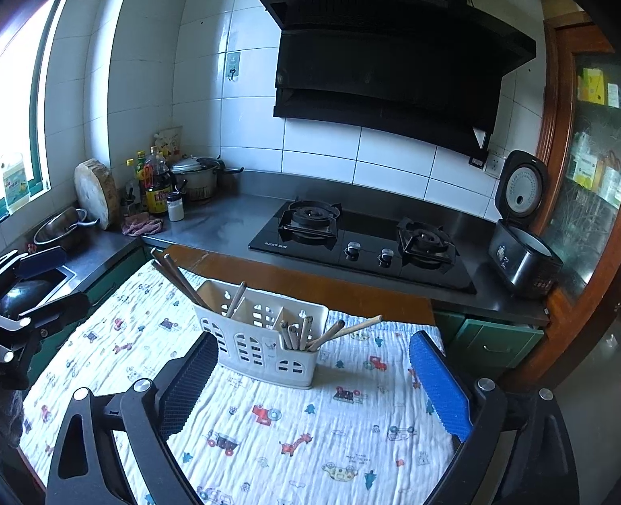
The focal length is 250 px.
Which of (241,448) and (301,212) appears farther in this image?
(301,212)

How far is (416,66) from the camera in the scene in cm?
66.2

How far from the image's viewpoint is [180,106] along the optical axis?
1.005m

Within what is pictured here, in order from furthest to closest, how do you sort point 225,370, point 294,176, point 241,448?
point 294,176, point 225,370, point 241,448

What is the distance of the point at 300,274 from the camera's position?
25.23 inches

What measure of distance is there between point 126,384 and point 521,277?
1105mm

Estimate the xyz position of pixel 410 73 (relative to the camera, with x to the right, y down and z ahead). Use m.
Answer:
(0.365, -0.668, 0.681)

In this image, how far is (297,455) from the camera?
10.25 inches

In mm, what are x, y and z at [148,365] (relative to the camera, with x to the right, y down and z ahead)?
(-298, 203, 347)

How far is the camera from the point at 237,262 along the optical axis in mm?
659

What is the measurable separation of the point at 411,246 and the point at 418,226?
0.149 metres

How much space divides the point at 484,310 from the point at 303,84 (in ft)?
3.301

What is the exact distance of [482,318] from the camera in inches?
24.12

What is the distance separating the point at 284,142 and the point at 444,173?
713mm

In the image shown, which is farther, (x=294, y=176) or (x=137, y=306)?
(x=294, y=176)

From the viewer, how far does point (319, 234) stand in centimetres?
83.9

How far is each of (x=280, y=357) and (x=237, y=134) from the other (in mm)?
1054

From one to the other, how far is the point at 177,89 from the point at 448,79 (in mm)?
1258

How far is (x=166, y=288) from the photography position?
20.90 inches

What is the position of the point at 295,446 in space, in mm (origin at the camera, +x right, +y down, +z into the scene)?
(-22, 275, 272)

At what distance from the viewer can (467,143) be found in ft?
2.576

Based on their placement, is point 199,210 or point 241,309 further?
point 199,210

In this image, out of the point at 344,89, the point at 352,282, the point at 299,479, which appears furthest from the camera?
the point at 344,89
